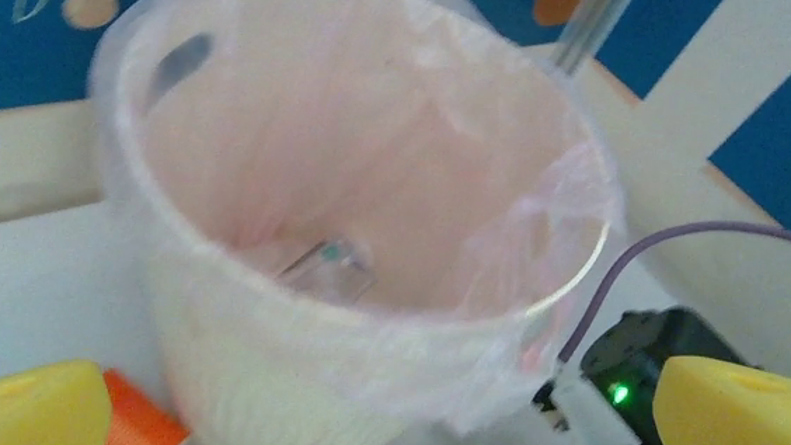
To aim the TCP right at the bin located at x=274, y=409, is that up or down in the image?

Down

Should you shift left or right to be lined up with the green cap located at x=331, y=264?

Left

I need to center on the bin located at x=274, y=409. Shift left or right?

Left

Guess how far the bin located at x=274, y=409 is from the lens.

28.1 centimeters

Report the depth value at the green cap located at x=331, y=264.

52.2 centimeters

